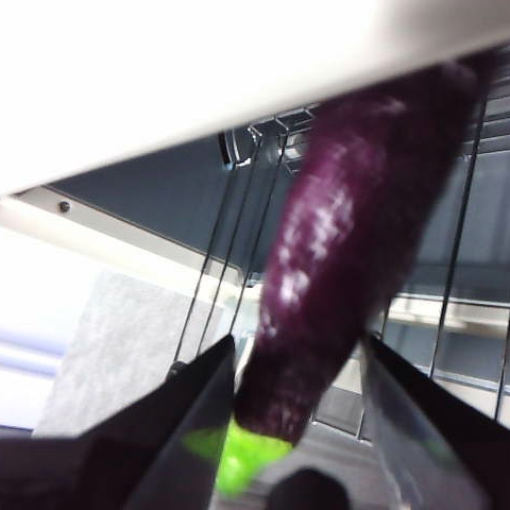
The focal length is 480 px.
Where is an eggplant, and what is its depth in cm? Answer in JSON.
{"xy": [384, 142], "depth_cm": 8.7}
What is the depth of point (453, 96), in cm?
8.6
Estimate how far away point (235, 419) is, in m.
0.121
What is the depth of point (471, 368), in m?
0.225
